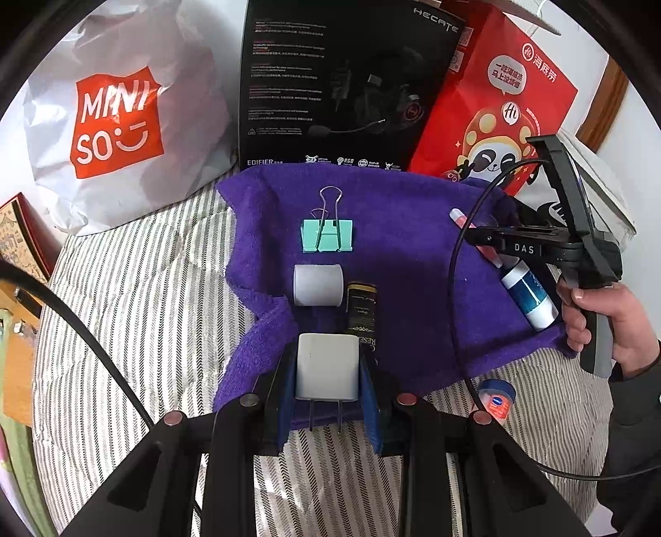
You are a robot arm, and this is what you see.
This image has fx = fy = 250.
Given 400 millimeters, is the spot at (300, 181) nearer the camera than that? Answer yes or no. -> yes
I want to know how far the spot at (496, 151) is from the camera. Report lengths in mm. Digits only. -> 247
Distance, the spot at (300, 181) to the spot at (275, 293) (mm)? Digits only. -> 124
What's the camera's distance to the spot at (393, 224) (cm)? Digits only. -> 24.6
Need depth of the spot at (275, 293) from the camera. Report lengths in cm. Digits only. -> 15.2
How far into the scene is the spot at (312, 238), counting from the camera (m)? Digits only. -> 0.202
